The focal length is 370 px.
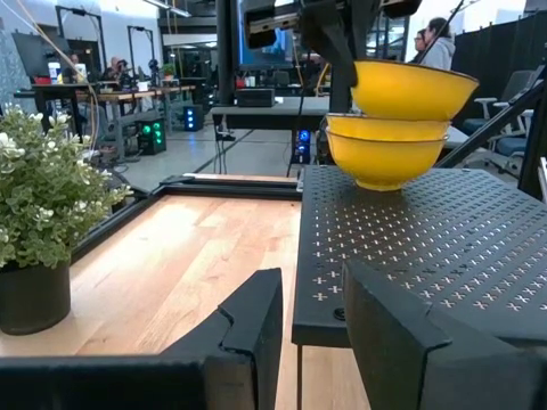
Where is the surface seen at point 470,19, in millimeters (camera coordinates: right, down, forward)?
(2064, -1943, 3847)

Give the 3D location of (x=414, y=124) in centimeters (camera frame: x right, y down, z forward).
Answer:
(13.0, -7.4, 34.0)

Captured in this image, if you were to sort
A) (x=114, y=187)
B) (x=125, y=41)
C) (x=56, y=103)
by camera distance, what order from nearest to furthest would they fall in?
(x=114, y=187) → (x=56, y=103) → (x=125, y=41)

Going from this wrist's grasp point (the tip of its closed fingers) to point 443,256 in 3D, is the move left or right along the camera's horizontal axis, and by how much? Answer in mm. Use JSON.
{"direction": "right", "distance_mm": 102}

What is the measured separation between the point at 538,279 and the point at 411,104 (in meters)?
0.178

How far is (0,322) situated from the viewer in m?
0.362

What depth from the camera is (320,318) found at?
0.181 meters

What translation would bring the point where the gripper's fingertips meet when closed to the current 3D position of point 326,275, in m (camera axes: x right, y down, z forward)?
(0.021, 0.021, 0.109)

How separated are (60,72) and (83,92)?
28.0cm

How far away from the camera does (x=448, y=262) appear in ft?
0.772

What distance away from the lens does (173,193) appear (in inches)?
30.59

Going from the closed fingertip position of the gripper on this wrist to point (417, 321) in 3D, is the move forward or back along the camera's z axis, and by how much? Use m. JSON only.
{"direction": "back", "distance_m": 0.044}

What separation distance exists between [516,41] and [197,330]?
4.005 metres

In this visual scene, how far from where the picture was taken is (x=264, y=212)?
68.6 centimetres

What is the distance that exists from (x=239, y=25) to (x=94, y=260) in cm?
75.9

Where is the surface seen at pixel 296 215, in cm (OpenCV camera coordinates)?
(4.2, 2.0, 66.9)

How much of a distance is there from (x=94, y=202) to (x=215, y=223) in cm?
30.3

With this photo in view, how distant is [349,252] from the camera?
0.246 m

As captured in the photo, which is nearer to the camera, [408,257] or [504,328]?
[504,328]

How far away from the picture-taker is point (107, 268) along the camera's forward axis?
48.9cm

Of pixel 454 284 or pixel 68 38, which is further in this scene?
pixel 68 38

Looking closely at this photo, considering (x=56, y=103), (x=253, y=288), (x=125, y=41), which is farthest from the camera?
(x=125, y=41)

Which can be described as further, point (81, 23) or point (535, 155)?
point (81, 23)

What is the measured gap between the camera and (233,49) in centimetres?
102.4

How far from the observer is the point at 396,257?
239mm

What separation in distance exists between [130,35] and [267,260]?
428.9 cm

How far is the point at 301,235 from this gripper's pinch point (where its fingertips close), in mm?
165
